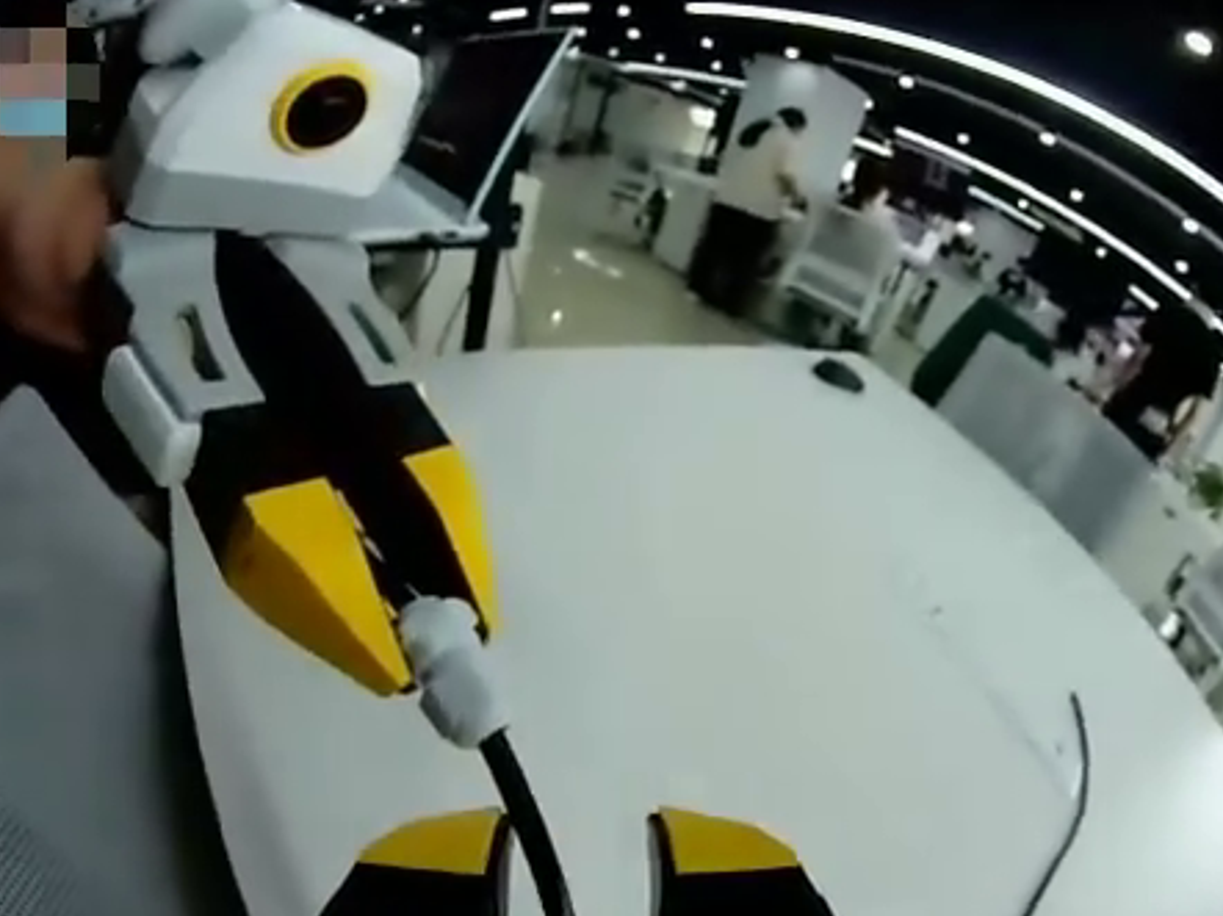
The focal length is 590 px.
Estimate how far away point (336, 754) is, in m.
0.280
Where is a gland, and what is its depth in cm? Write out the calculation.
Position in the image: (441, 665)
Endpoints: (426, 594), (475, 744)
Span in pixels = sqrt((475 - 426)**2 + (744 - 594)**2) = 158 px
Physical span ~ 3.3 cm
Depth = focal length * physical span / span in pixels = 590 * 3.3 / 158 = 12.3 cm
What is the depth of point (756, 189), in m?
2.838
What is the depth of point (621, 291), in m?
3.297
